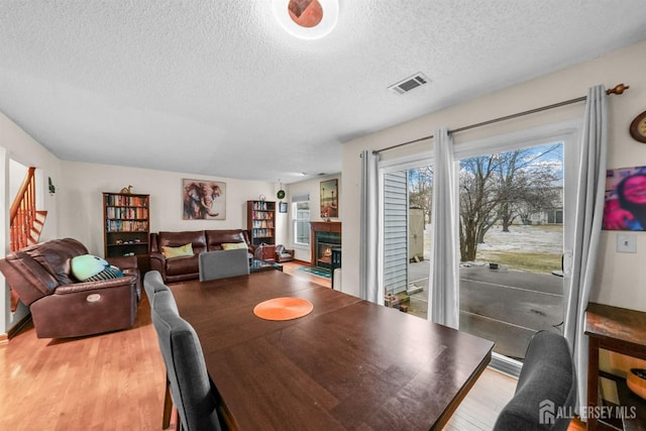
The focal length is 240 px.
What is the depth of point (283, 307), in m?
1.437
